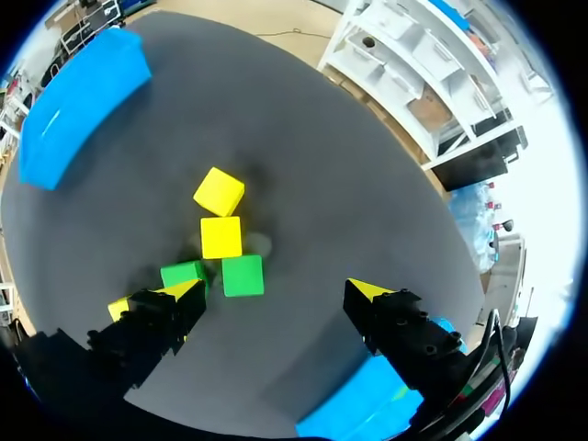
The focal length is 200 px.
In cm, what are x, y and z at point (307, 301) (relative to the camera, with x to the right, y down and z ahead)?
(2.3, 8.0, 16.5)

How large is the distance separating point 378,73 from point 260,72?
121.5cm

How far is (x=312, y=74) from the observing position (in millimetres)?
209

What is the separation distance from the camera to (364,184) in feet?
0.637

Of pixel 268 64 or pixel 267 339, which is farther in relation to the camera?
pixel 268 64

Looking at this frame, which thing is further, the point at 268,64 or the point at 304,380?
the point at 268,64

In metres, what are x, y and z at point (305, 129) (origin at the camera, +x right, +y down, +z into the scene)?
(0.024, -0.090, 0.191)

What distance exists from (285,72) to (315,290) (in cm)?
25.7

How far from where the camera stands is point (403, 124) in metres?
1.015

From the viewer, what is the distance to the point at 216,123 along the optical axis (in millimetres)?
174

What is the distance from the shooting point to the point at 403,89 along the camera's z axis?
0.837 meters

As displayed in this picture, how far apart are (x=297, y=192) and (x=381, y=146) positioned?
130mm

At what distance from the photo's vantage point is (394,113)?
3.306ft

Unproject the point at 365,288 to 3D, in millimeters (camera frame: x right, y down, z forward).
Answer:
(41, 37, 85)

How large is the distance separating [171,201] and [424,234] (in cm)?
29.3

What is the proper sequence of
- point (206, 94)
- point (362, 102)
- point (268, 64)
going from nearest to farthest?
point (206, 94)
point (268, 64)
point (362, 102)

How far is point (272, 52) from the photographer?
205 millimetres

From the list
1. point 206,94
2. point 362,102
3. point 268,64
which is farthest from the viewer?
point 362,102

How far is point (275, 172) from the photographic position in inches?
7.00

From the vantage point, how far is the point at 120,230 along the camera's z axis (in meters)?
0.141

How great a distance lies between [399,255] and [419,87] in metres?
1.261

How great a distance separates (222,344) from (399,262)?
0.671ft

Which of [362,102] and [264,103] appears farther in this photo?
[362,102]
